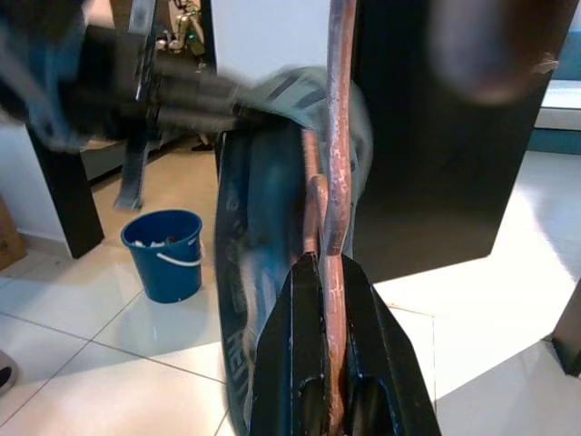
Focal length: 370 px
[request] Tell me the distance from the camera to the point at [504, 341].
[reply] 110.4 cm
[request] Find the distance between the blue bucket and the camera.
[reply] 117.9 cm
